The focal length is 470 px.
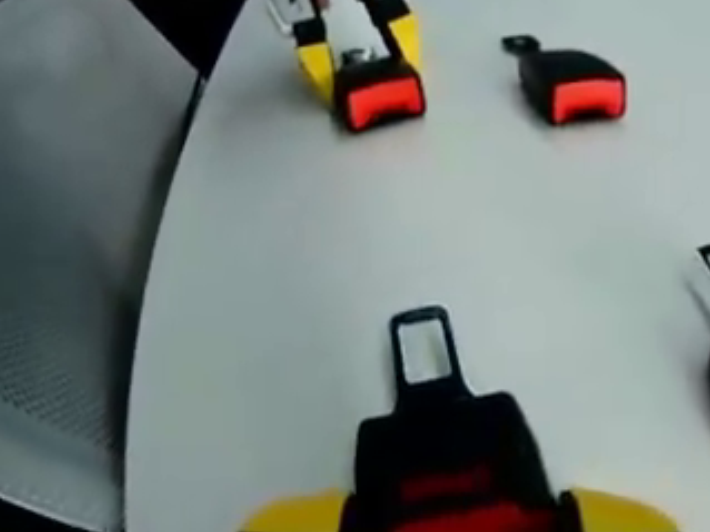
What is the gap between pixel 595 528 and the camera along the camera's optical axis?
0.07 m

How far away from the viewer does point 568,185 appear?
0.676ft

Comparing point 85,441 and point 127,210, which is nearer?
point 85,441

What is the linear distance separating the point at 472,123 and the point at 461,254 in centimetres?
11.0

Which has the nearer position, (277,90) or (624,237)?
(624,237)

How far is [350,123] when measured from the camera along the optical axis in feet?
0.91

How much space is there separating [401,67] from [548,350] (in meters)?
0.20

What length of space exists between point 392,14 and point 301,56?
0.07 meters

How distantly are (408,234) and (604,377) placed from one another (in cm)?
10.5

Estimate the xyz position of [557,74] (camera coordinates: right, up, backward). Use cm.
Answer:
(10.8, 10.9, -22.9)

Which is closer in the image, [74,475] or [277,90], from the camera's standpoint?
[74,475]

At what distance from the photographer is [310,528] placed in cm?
8.7

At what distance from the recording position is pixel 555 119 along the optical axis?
23.4cm

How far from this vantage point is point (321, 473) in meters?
0.14

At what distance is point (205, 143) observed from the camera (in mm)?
332

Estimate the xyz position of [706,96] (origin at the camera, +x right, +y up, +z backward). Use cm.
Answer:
(23.6, 12.4, -24.4)

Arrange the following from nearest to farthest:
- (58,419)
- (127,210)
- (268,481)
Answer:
1. (268,481)
2. (58,419)
3. (127,210)

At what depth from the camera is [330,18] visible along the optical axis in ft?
1.66

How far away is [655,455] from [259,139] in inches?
11.45

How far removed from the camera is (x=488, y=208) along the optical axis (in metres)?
0.21

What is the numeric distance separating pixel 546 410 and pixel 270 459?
93 mm

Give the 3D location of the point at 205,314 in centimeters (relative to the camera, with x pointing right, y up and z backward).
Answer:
(-6.8, -2.1, -20.5)

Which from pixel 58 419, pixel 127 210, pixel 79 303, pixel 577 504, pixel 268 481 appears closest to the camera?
pixel 577 504
